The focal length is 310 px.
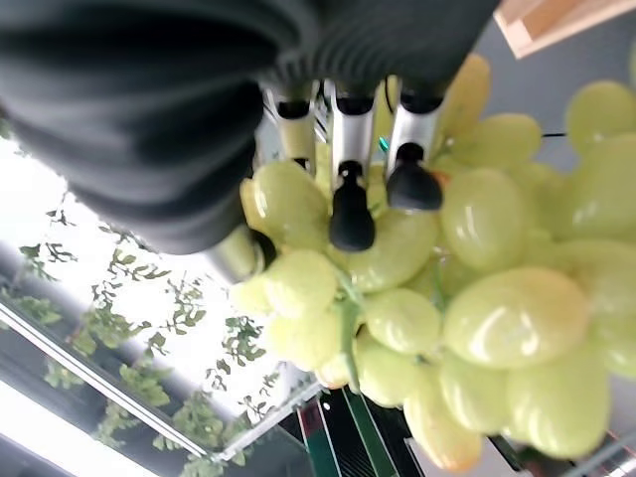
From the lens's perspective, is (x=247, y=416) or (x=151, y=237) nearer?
(x=151, y=237)

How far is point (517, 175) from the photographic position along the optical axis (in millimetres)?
121

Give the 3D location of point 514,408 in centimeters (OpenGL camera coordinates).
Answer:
(6.1, -4.6, -9.1)

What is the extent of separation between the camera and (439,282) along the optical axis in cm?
10.6

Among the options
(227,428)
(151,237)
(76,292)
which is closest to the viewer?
(151,237)

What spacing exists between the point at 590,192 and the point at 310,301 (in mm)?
91

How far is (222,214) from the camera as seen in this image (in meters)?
0.069

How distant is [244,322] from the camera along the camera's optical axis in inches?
39.51

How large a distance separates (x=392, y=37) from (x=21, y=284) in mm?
1062

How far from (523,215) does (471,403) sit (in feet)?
0.195

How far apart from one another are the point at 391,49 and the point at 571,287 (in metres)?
0.076

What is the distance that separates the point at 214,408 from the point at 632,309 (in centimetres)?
114.0

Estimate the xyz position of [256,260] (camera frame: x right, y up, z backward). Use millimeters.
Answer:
(-15, -2, -95)

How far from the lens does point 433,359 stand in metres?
0.108

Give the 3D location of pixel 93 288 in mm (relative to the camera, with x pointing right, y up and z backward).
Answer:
(-575, -97, -848)

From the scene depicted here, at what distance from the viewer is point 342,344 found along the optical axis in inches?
4.55

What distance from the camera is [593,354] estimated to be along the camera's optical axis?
87 mm

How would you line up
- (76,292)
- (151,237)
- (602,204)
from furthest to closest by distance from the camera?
1. (76,292)
2. (602,204)
3. (151,237)

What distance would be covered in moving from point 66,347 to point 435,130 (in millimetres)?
1040

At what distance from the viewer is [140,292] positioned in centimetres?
89.0

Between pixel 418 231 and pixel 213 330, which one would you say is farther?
pixel 213 330

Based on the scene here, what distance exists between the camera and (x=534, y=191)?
0.111m
